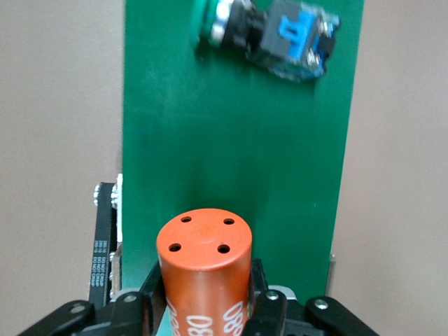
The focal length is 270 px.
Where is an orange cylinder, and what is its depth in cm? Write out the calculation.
Position in the image: (204, 244)
Opposite edges: (162, 272), (249, 272)
Apparent size = 249 - 162 = 87 px
Physical size ≈ 4.0 cm
Distance = focal length · physical size / apparent size = 270 · 4.0 / 87 = 12.4 cm
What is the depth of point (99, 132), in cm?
23.7
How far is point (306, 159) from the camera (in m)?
0.184
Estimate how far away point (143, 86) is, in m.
0.167
